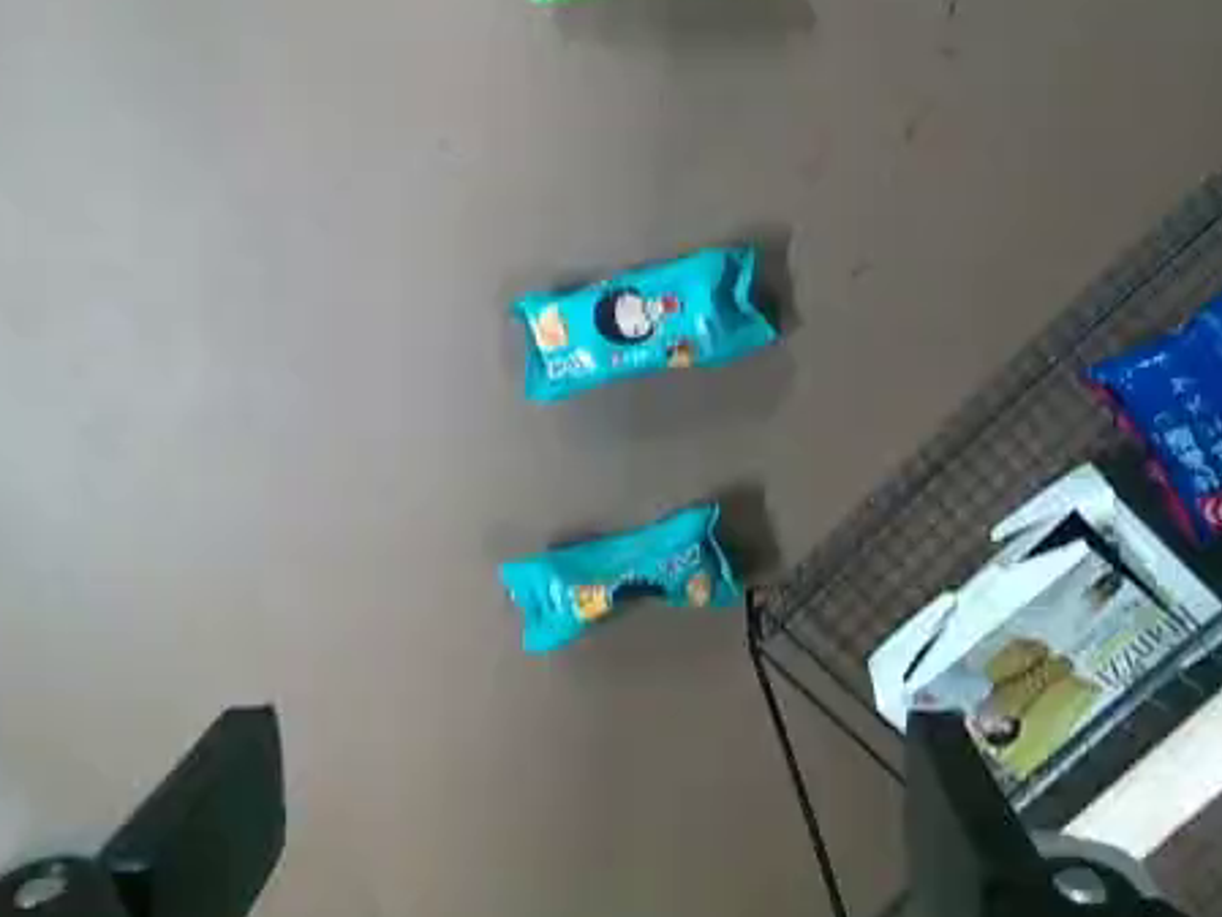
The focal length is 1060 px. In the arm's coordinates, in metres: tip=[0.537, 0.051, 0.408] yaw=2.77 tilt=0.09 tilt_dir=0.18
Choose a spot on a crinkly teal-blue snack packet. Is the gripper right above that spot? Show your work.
Crinkly teal-blue snack packet: at (684, 311)
Where the gripper would land: (704, 340)
Offset right in the image: about -0.010 m
Offset up in the image: about 0.013 m
Image right, in the arm's axes = (cos(yaw), sin(yaw)) = (cos(2.77), sin(2.77)) = (-0.932, 0.363)
Image up, in the arm's axes = (-sin(yaw), cos(yaw)) = (-0.363, -0.932)
Move = offset right * image right + offset up * image up = -0.010 * (-0.932, 0.363) + 0.013 * (-0.363, -0.932) = (0.005, -0.016) m
New position = tip + move = (0.537, 0.051) + (0.005, -0.016) = (0.542, 0.035) m
Length of the move = sqrt(0.005^2 + (-0.016)^2) = 0.017 m
Lined up (within 0.02 m)? 0.017 < 0.02, so yes
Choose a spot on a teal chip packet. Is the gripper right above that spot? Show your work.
Teal chip packet: at (567, 589)
Where the gripper would land: (704, 340)
Offset right in the image: about -0.069 m
Offset up in the image: about -0.126 m
Image right, in the arm's axes = (cos(yaw), sin(yaw)) = (cos(2.77), sin(2.77)) = (-0.932, 0.363)
Image up, in the arm's axes = (-sin(yaw), cos(yaw)) = (-0.363, -0.932)
Move = offset right * image right + offset up * image up = -0.069 * (-0.932, 0.363) + (-0.126) * (-0.363, -0.932) = (0.110, 0.092) m
New position = tip + move = (0.537, 0.051) + (0.110, 0.092) = (0.647, 0.143) m
Length of the move = sqrt(0.110^2 + 0.092^2) = 0.143 m
Lined up (within 0.02 m)? 0.143 >= 0.02, so no
